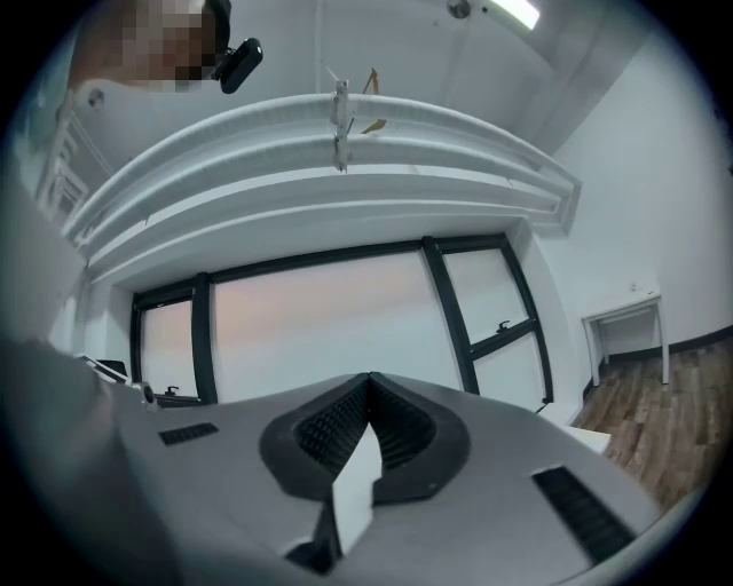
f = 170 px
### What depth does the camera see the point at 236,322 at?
It's about 102.0 cm away.

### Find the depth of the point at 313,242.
Close to 110.0 cm.

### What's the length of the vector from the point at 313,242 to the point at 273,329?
About 63.6 cm apart.

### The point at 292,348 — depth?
It's roughly 102.3 cm from the lens.

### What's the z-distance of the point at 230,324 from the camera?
100.9 cm, roughly.

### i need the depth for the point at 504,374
Its depth is about 109.2 cm.

